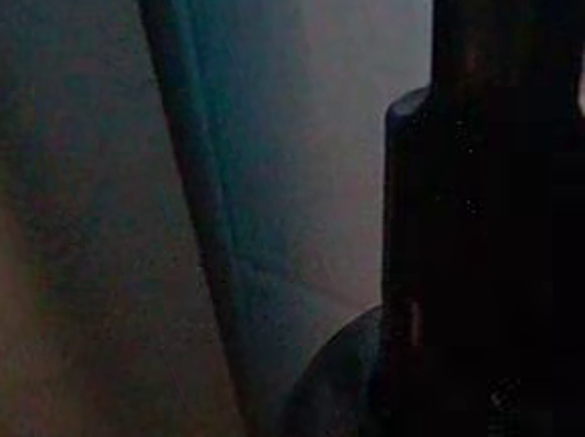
### Of point (x=256, y=282) and point (x=474, y=405), which is a longer way from the camera?
Point (x=256, y=282)

### distance from camera to the dark upright handle near (x=513, y=134)? Roughly is fine.
6cm

### Let me know the depth of point (x=379, y=419). Roughly is fine.
7cm

